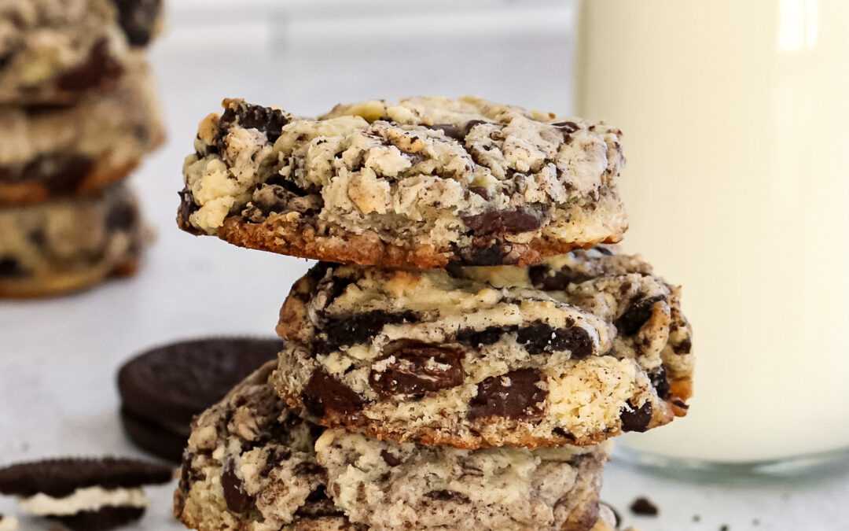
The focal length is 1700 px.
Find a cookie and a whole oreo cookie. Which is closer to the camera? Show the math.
Cookie: at (405, 184), depth ≈ 27.6 cm
Whole oreo cookie: at (182, 386), depth ≈ 40.1 cm
Depths: 27.6 < 40.1
Closer: cookie
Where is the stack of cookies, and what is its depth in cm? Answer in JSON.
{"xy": [430, 322], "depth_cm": 28.5}
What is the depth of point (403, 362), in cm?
28.2
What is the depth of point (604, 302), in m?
0.301
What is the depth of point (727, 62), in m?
0.354
